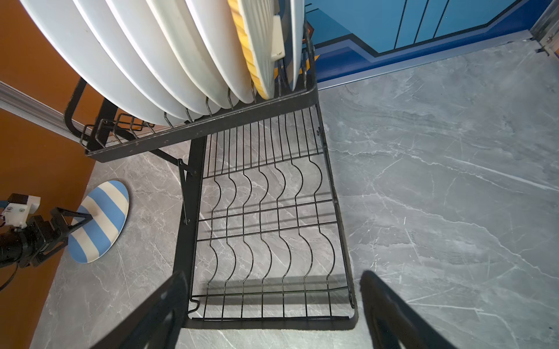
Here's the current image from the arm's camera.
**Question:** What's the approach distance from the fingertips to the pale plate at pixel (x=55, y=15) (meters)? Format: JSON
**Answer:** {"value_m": 0.086}

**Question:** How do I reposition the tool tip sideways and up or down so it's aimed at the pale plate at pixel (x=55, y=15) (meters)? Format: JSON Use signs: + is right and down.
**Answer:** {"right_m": -0.138, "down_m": -0.114}

